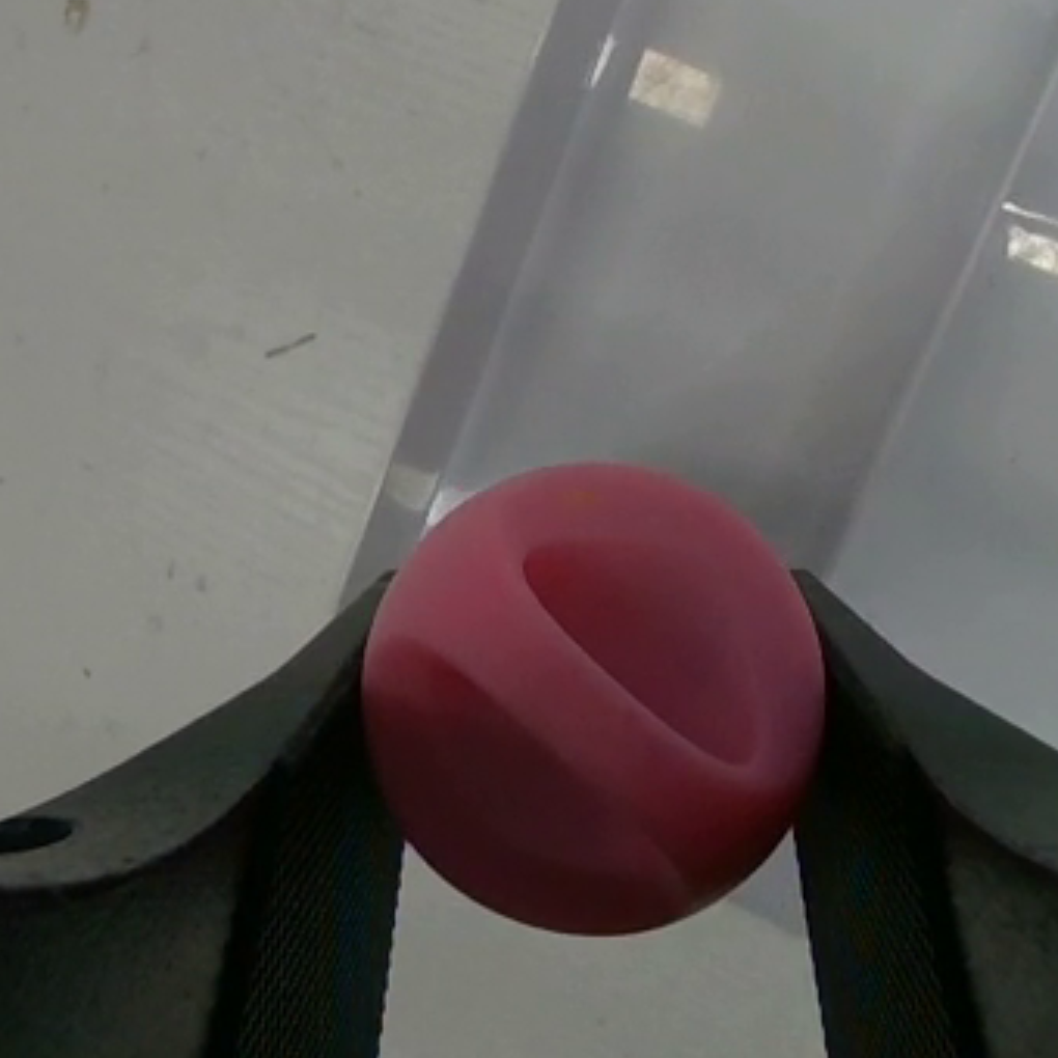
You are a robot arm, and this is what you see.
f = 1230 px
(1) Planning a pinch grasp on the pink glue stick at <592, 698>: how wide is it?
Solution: Maybe 4.1 cm.
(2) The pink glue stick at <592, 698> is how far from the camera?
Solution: Looks like 10.4 cm.
